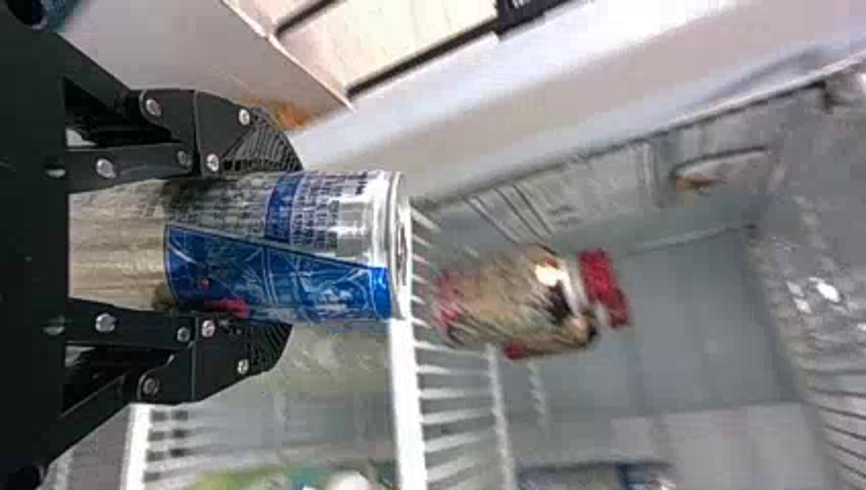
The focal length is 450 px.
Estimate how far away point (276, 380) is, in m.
0.448
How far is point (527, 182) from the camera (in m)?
0.346
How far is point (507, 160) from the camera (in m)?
0.311
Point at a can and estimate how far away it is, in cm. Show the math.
Location: (272, 248)
Edge pixels: (241, 178), (241, 315)
Span in pixels = 315 − 178 = 137 px
Actual span ≈ 4.3 cm
Distance = focal length × actual span / span in pixels = 450 × 4.3 / 137 = 14.1 cm
